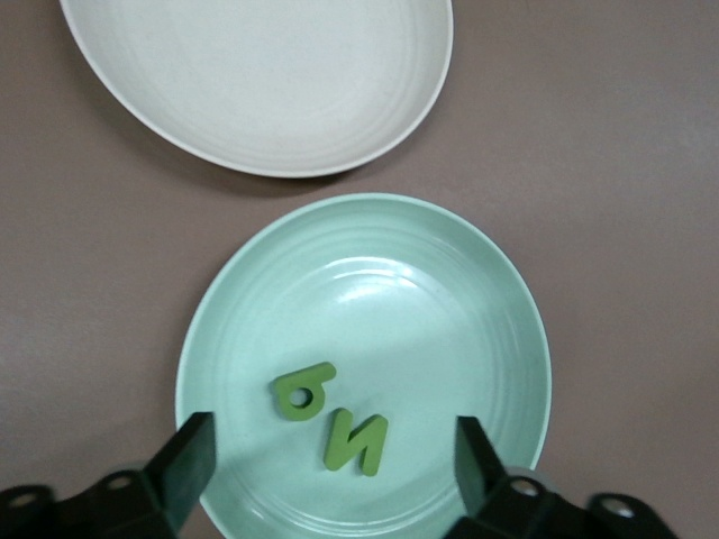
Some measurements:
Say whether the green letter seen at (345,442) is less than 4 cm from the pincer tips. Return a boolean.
false

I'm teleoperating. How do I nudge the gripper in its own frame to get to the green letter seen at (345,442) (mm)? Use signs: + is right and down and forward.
1, 31, 60

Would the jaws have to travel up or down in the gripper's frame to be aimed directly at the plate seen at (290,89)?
up

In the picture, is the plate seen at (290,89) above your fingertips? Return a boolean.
true

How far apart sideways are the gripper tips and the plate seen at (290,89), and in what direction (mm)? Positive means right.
-30

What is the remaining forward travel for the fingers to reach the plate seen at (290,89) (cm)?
9.2

